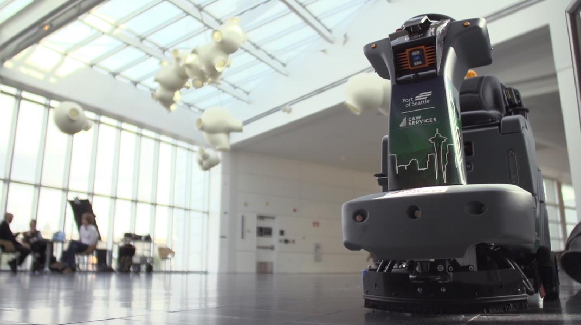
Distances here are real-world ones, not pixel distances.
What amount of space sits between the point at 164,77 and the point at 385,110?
14.7ft

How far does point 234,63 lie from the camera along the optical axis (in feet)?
70.3

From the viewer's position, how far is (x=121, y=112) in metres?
21.5

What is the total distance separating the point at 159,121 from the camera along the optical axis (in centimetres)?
2359

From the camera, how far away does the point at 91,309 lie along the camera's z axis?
315 cm

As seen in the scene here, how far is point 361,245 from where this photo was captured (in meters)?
2.71

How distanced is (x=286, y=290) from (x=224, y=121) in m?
4.11

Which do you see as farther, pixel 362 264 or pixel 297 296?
pixel 362 264

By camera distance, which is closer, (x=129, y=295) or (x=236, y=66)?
(x=129, y=295)

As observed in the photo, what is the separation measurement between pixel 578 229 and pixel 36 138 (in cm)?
2020

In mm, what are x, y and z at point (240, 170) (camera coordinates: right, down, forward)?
(-2943, 499, 27281)

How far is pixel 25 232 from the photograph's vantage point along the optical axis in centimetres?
1555

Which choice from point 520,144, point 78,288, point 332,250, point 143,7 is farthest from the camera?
point 332,250

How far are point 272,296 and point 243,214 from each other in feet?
73.0

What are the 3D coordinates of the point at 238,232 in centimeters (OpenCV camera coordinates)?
(-303, 404, 2664)

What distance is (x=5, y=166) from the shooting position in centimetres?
1780

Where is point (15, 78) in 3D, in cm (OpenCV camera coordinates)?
(-1046, -321, 1752)

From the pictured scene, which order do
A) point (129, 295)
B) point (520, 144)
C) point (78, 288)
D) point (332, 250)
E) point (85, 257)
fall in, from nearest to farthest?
point (520, 144), point (129, 295), point (78, 288), point (85, 257), point (332, 250)

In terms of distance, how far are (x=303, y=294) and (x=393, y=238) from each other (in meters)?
3.00

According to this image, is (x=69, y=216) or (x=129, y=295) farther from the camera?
(x=69, y=216)

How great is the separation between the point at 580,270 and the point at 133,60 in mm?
19785

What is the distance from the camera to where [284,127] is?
2297 cm

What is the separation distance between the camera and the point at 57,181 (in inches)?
778
